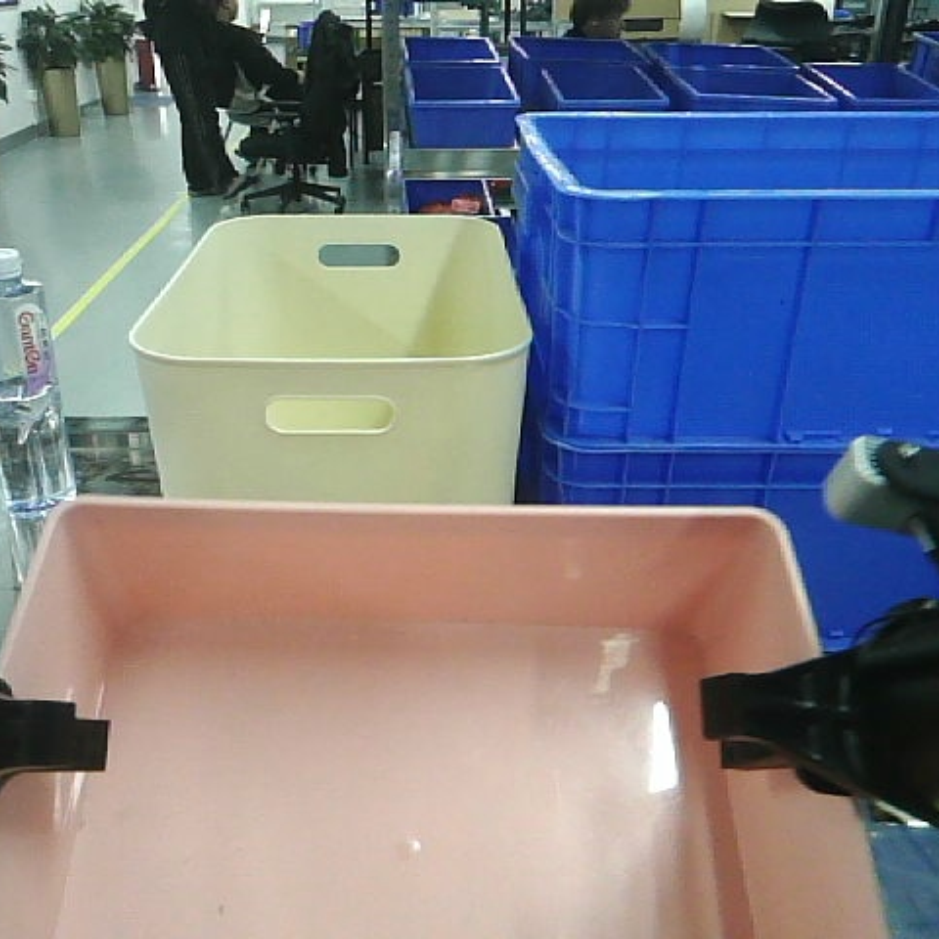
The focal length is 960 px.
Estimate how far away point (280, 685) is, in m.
0.477
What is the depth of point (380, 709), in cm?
47.2
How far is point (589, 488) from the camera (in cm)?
62.9
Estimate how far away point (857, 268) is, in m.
0.569
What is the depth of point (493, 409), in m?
0.587
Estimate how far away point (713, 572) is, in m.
0.458
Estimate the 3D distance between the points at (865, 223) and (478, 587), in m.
0.317
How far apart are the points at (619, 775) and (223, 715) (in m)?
0.191
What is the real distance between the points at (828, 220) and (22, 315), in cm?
60.5
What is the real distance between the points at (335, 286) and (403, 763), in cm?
55.3
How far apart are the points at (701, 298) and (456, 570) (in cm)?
24.3
